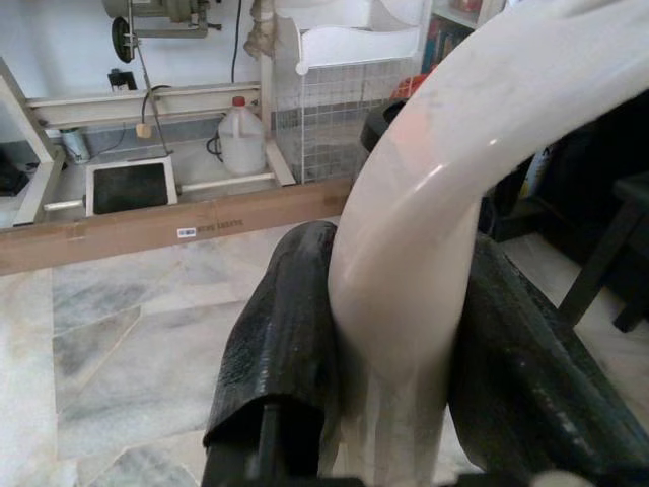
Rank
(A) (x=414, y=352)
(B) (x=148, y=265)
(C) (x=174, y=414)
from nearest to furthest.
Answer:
(A) (x=414, y=352), (C) (x=174, y=414), (B) (x=148, y=265)

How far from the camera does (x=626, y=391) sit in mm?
845

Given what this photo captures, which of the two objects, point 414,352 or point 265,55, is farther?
point 265,55

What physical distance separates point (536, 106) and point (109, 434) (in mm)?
923

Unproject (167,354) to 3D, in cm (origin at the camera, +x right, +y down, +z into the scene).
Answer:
(-34.5, 25.9, 89.8)

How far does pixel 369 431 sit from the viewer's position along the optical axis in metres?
0.073

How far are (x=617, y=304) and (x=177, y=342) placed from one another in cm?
105.9

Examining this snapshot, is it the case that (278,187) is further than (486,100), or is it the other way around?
(278,187)

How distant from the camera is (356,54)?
109.0cm

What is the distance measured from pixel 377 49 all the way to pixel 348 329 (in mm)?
1172

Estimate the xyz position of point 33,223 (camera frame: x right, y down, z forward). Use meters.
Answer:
(-0.785, -0.033, 1.104)

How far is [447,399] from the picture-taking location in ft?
0.241

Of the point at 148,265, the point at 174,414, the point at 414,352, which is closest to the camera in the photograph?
the point at 414,352

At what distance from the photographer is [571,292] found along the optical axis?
774 millimetres

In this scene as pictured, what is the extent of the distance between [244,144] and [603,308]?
1118 mm

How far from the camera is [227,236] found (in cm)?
119.3

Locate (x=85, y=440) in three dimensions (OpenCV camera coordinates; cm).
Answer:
(-44.7, 38.2, 76.3)

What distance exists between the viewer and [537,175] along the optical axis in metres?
1.179

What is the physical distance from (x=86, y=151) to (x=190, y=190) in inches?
19.28

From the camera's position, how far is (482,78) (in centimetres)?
7.4

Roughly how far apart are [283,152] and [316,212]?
1.081 feet

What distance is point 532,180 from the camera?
3.880 ft
